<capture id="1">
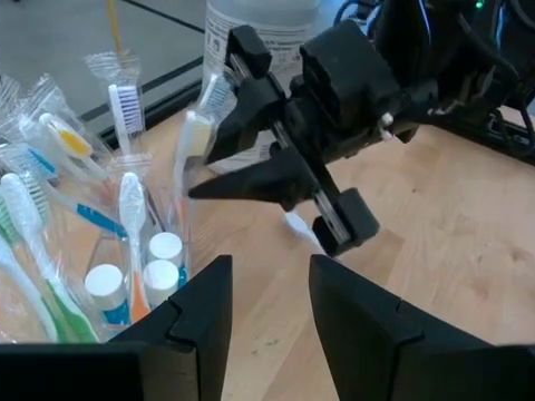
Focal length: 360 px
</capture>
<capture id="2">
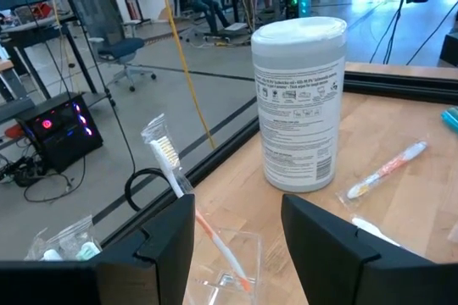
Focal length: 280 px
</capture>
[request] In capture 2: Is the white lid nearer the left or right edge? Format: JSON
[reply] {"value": "right"}
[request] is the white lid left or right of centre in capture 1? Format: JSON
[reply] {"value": "left"}
